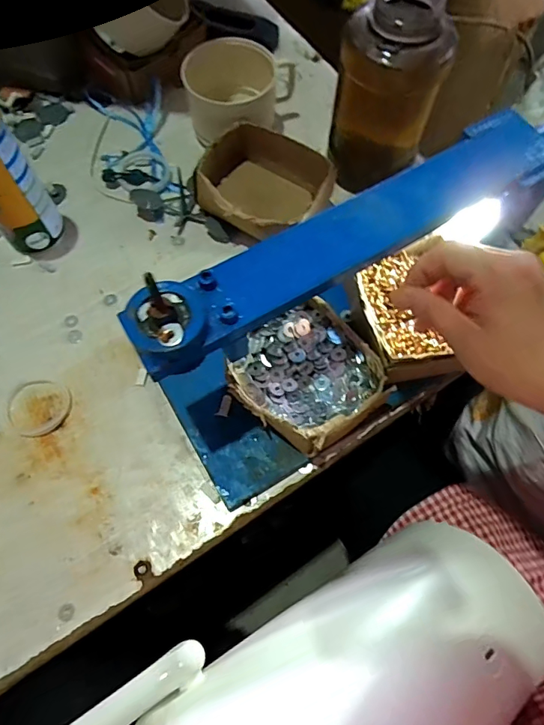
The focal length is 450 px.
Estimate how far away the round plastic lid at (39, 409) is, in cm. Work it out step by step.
Endpoints: (6, 409), (71, 409)
True span ≈ 6.3 cm
Apparent span = 71 - 6 = 65 px
Depth = focal length × true span / apparent span = 450 × 6.3 / 65 = 43.6 cm
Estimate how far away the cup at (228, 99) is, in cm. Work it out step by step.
Endpoints: (212, 39), (211, 144)
True span ≈ 12.5 cm
Apparent span = √((212 - 211)² + (144 - 39)²) = 105 px
Depth = focal length × true span / apparent span = 450 × 12.5 / 105 = 53.6 cm
